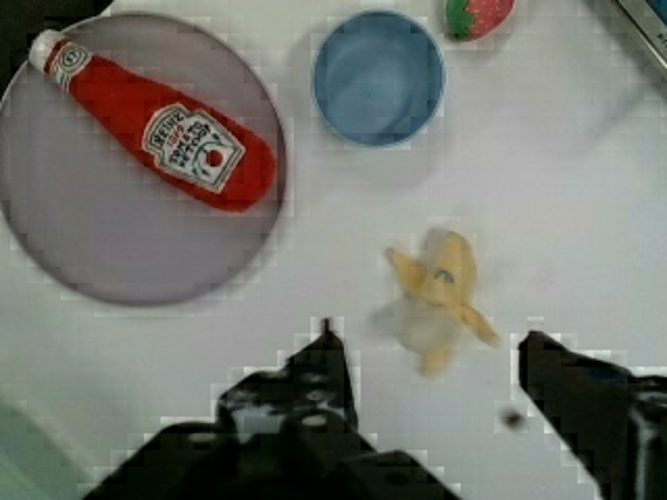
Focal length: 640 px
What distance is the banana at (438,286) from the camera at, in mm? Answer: 562 millimeters.
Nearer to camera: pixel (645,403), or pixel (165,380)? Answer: Pixel (645,403).
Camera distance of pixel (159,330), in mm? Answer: 560 millimeters.
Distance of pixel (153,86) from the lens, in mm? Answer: 529 millimeters.
